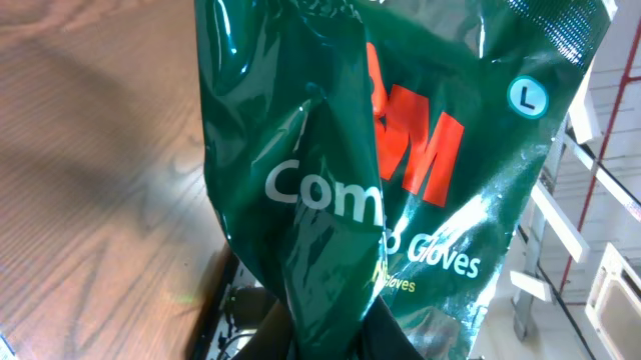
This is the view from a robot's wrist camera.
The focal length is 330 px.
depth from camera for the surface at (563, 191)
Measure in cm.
Roughly 340.4 cm.
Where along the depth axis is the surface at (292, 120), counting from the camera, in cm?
Roughly 8.1 cm.
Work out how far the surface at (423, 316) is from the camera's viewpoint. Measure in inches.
Roughly 4.6 in.
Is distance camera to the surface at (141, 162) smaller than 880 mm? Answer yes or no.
Yes.
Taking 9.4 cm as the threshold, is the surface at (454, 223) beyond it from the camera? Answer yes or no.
Yes.
